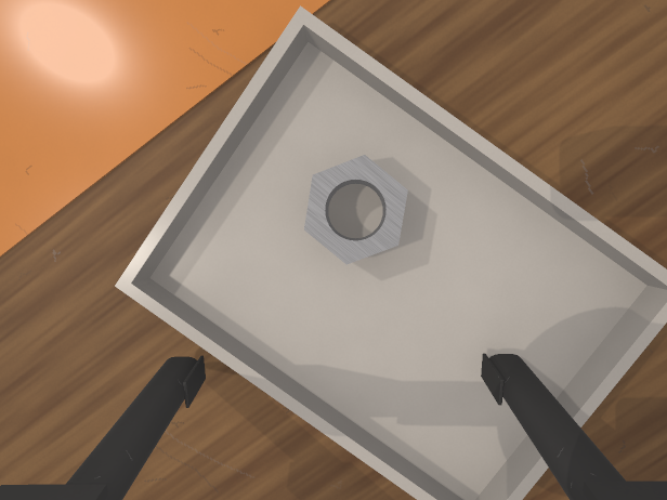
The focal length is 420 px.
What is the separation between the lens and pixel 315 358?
0.161m

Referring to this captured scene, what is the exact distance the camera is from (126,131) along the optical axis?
0.160m

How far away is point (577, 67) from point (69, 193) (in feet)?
0.644

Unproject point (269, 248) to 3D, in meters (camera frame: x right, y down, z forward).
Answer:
(-0.024, 0.000, 0.158)

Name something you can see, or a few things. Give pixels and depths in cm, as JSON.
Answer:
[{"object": "tray", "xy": [406, 303], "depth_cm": 15.7}, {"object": "nut", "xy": [355, 173], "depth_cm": 13.8}]

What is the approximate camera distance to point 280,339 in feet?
0.528

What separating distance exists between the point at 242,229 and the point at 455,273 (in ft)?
0.269

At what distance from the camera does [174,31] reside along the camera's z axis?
0.156 metres

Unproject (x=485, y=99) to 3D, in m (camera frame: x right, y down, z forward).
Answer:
(0.056, -0.055, 0.153)

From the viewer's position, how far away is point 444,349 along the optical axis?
0.158 m

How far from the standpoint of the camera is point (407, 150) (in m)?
0.153

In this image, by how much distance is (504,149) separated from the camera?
154 millimetres

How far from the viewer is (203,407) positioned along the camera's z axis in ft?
0.550

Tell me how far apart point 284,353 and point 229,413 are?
35 millimetres

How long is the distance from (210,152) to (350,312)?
0.077 meters
